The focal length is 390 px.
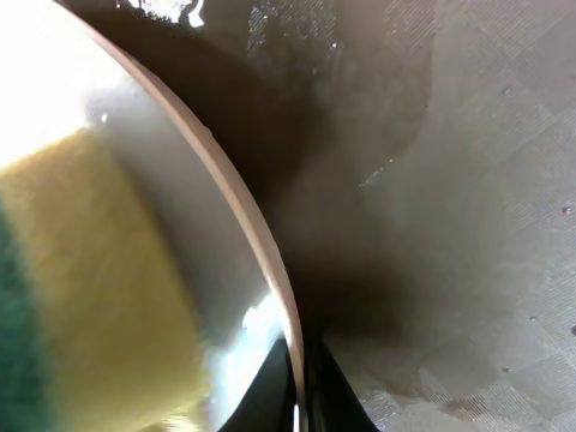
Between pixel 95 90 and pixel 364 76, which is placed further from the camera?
pixel 95 90

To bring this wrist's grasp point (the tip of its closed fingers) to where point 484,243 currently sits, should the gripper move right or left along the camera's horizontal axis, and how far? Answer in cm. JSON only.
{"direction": "right", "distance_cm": 3.5}

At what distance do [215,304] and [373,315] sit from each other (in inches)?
1.60

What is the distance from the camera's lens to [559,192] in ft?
0.22

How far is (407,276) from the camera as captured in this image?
0.08 m

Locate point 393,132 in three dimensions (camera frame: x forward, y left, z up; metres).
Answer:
(0.075, -0.020, 0.016)

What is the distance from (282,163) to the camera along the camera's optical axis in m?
0.09

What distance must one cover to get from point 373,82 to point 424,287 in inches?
1.70

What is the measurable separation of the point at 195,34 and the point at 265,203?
4.0cm

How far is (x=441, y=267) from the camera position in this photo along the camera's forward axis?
0.08 m

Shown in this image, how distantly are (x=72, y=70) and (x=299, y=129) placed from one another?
6.0 cm

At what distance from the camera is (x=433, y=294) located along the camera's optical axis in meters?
0.08

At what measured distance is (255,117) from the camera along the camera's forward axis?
0.09m

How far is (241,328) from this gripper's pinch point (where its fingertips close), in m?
0.02

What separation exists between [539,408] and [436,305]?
0.03 m

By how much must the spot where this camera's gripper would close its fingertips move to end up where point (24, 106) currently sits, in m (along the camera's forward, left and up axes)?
(0.012, 0.074, 0.064)

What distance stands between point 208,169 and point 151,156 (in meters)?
0.02

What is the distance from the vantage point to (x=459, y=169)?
7.2 centimetres

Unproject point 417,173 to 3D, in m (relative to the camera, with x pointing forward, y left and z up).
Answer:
(0.075, -0.025, 0.008)

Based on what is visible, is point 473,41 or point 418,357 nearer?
point 473,41

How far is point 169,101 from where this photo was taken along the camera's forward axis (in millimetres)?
88

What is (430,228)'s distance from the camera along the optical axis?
0.08 metres

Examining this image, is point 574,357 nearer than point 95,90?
Yes

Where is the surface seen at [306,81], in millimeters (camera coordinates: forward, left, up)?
(79, -4, 27)
